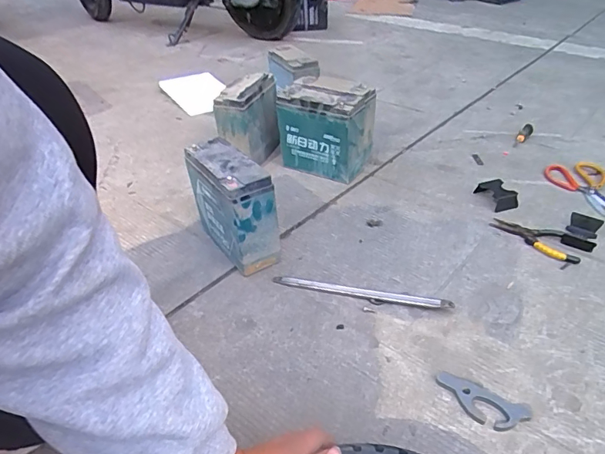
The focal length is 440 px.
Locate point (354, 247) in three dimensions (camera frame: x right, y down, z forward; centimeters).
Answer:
(9.8, 3.9, 80.3)

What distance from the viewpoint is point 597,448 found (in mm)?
468

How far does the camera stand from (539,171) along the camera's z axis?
987 mm

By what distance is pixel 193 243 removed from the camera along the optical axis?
84.0cm

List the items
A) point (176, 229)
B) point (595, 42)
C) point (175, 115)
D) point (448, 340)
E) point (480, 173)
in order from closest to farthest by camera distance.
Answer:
point (448, 340), point (176, 229), point (480, 173), point (175, 115), point (595, 42)

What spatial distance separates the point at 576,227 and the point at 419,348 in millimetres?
444

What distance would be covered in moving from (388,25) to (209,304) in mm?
1748

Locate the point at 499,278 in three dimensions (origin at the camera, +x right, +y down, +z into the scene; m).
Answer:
(0.334, 0.088, 0.709)

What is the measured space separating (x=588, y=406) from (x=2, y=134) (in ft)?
2.112

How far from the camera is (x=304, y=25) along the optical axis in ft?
6.541

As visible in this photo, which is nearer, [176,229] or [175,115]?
[176,229]

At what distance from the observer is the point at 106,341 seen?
0.276 meters

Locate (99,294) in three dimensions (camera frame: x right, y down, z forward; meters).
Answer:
(-0.128, 0.044, 0.285)

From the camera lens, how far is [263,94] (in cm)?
101.4

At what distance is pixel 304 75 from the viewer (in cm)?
111.9

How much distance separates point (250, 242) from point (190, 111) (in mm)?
777

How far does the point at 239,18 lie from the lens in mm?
1864

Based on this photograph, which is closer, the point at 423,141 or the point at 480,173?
the point at 480,173

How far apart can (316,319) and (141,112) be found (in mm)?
968

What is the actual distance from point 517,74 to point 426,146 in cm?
65.4

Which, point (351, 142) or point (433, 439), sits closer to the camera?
point (433, 439)

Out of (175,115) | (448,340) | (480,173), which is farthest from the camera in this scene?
(175,115)

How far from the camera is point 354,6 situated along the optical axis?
2310 mm
